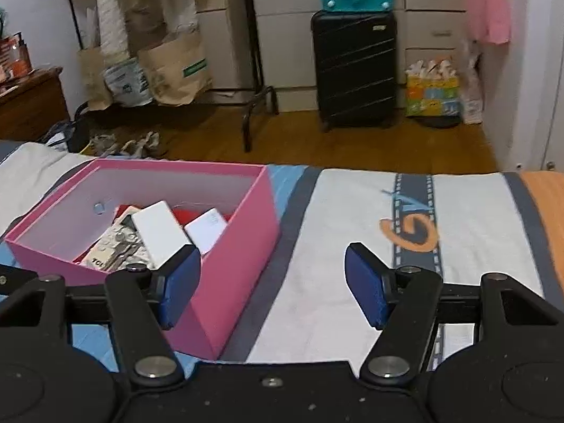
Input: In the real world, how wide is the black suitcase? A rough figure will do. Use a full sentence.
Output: The true width of the black suitcase is 0.3 m.
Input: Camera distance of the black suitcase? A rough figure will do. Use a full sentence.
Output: The depth at the black suitcase is 1.6 m.
